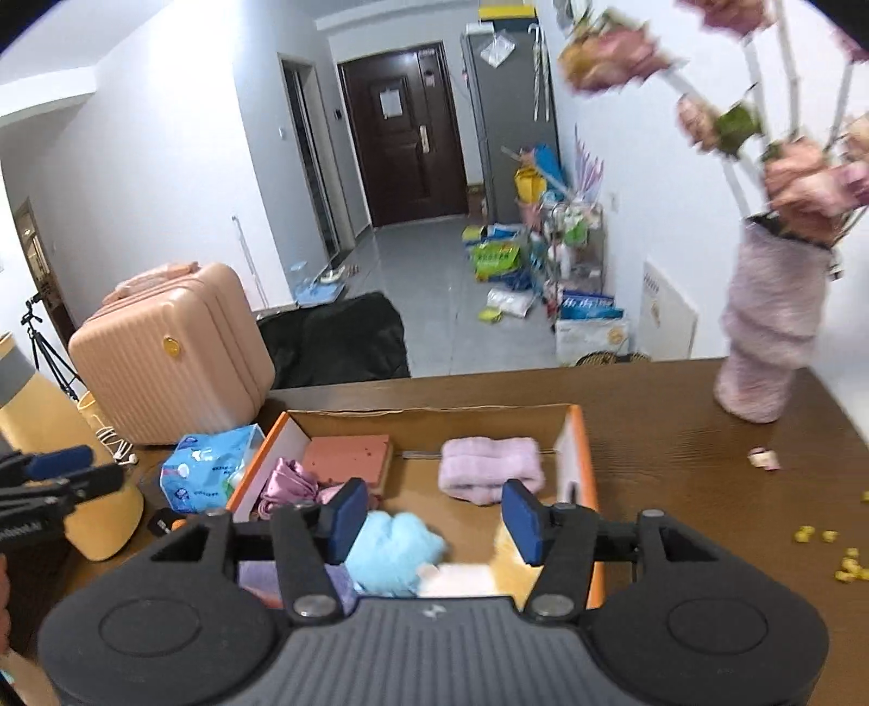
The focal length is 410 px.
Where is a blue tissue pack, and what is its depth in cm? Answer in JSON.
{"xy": [209, 470], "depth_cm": 41.6}
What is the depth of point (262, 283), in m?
2.65
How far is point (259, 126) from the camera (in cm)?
216.6
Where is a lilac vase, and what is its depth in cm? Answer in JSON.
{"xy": [770, 331], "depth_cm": 32.2}
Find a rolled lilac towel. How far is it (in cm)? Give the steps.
Location: (489, 466)
Opposite edges: (438, 471), (542, 471)
Apparent size = 542 − 438 = 104 px
Physical size ≈ 10.1 cm
Depth = focal length × physical size / apparent size = 410 × 10.1 / 104 = 39.8 cm
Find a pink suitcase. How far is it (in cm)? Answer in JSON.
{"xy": [174, 347], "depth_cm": 41.9}
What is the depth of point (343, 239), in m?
3.81
